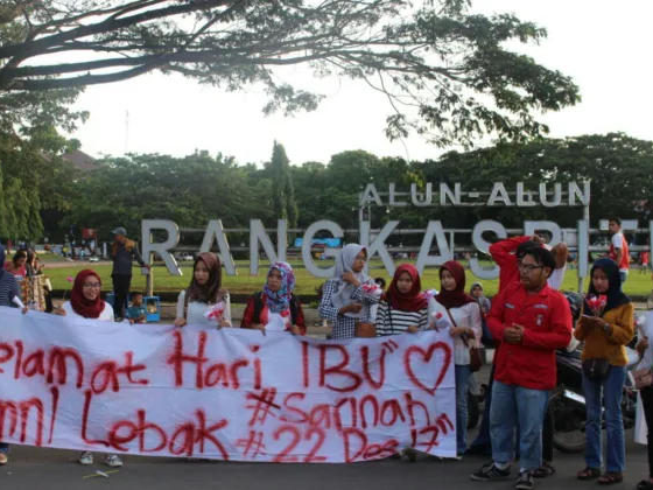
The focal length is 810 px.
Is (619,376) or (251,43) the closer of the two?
(619,376)

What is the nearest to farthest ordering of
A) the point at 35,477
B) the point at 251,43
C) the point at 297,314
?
the point at 35,477
the point at 297,314
the point at 251,43

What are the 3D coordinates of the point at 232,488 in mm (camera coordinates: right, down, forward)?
(-595, 1541, 5132)

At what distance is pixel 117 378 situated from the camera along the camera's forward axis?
19.3 ft

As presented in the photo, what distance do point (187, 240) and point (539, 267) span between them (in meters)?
61.2

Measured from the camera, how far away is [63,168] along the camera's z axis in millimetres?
29290

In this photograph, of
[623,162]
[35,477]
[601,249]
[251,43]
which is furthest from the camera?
[623,162]

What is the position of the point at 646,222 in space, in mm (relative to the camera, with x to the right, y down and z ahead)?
(21970, -1561, 56043)

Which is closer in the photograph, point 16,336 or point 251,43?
point 16,336

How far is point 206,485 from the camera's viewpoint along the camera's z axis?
5.18 m

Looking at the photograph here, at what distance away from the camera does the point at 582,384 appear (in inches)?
235

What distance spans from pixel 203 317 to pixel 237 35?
7.96 m

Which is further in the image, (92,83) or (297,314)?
(92,83)

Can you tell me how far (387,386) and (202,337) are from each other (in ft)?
4.62

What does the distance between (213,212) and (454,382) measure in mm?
57386

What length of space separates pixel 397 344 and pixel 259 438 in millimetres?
1206

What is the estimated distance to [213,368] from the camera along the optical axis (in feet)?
19.4

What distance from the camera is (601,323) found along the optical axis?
17.3 ft

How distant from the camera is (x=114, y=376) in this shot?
19.3 ft

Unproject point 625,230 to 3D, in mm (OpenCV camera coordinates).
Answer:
(5694, -277, 15538)

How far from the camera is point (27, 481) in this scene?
522cm

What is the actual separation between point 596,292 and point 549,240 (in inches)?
396

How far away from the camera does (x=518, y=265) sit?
573 centimetres
